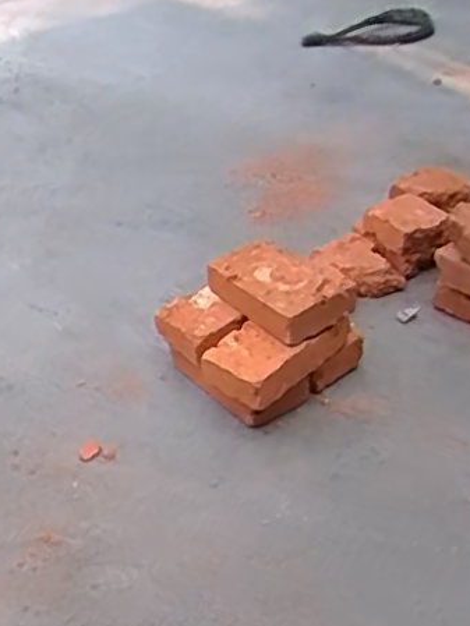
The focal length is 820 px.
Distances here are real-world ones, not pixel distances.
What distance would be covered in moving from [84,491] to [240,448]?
8.24 inches

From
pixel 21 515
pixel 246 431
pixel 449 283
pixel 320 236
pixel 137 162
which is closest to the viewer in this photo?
pixel 21 515

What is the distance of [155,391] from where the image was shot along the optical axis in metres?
1.179

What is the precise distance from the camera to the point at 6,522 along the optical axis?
98.1 centimetres

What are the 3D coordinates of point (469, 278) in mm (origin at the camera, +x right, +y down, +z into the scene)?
(346, -51, 1228)

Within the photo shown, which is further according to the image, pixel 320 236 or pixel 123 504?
pixel 320 236

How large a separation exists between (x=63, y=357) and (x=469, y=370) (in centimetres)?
60.0

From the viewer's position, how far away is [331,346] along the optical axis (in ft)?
3.638

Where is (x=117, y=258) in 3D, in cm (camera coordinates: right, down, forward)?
(-20.9, -9.6, 145.6)

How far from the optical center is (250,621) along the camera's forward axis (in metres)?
0.850

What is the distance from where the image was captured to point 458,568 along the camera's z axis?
901mm

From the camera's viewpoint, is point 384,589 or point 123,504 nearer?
point 384,589

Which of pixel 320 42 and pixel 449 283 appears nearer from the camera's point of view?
pixel 449 283

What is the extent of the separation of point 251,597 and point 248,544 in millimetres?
72

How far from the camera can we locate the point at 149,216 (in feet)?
5.084

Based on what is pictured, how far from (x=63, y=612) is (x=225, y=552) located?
19.2 centimetres

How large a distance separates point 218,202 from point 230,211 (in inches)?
1.59

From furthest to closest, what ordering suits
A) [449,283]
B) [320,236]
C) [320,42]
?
[320,42] > [320,236] > [449,283]

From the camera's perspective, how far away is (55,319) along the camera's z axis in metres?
1.312

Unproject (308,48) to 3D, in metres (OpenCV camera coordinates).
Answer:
(0.203, -0.731, 2.320)

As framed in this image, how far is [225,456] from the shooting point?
1050 mm

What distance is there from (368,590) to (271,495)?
0.171 m

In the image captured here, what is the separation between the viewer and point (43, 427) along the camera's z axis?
3.656 feet
